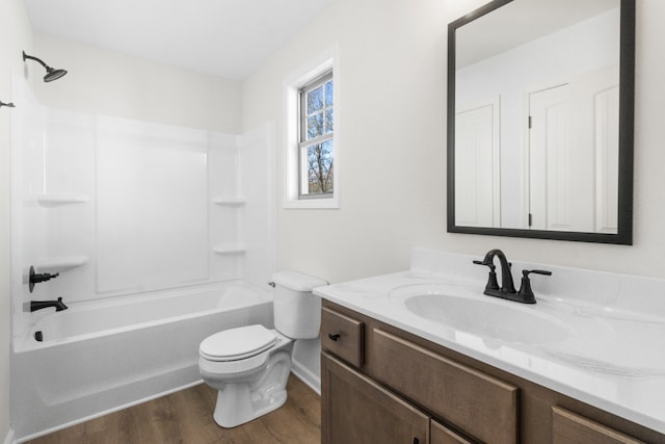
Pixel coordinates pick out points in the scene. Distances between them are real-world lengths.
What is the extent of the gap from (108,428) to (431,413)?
6.37 ft

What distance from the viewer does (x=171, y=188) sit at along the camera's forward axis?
9.80ft

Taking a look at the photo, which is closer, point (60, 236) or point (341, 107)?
point (341, 107)

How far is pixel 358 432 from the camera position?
1.06 meters

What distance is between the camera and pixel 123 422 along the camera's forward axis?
1898 mm

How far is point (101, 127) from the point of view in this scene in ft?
8.62

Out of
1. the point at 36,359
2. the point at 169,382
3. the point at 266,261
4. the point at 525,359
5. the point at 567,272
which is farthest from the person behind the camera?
the point at 266,261

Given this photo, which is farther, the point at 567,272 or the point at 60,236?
the point at 60,236

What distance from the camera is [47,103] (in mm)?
2426

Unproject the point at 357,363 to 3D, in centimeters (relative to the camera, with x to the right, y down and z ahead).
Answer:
(8, 46, 106)

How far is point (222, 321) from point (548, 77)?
2.35 m

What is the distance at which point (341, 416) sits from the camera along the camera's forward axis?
1.14 m

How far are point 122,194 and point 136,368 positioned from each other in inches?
56.4

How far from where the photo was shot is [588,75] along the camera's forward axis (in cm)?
102

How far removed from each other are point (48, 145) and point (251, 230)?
1646 millimetres

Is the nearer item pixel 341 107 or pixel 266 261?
pixel 341 107

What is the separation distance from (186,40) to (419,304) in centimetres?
259

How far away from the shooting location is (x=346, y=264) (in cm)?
198

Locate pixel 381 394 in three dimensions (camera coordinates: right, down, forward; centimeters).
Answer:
(15, 51, 97)

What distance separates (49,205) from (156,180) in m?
0.76

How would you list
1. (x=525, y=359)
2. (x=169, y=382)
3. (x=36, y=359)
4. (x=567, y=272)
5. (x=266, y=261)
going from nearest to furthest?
(x=525, y=359) < (x=567, y=272) < (x=36, y=359) < (x=169, y=382) < (x=266, y=261)

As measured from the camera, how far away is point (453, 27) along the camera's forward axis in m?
1.38

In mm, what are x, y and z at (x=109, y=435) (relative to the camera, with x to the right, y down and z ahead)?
(-1222, 1168, 1790)
